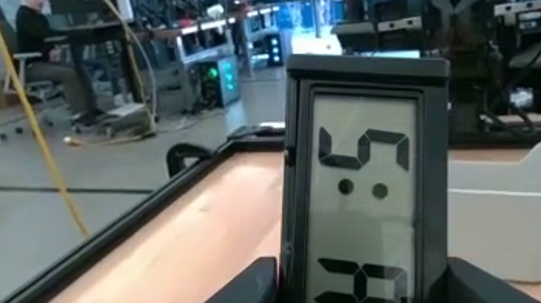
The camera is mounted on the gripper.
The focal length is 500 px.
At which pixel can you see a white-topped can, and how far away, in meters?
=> This image doesn't seem to have a white-topped can in it.
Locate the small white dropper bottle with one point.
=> This photo doesn't show any small white dropper bottle.
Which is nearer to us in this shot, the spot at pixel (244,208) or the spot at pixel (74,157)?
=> The spot at pixel (244,208)
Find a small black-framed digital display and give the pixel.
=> (364,199)
